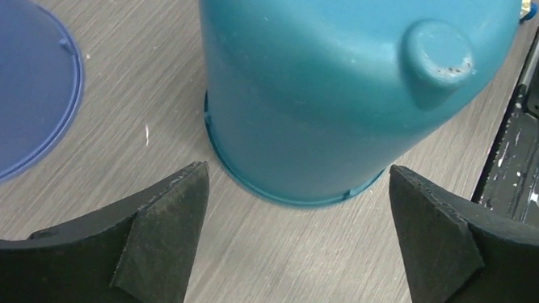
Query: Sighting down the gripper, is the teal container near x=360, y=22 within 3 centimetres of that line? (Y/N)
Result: N
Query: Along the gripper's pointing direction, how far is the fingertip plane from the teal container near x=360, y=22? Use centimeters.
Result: 6.3 centimetres.
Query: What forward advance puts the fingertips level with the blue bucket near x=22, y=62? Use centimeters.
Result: Something like 16.0 centimetres.
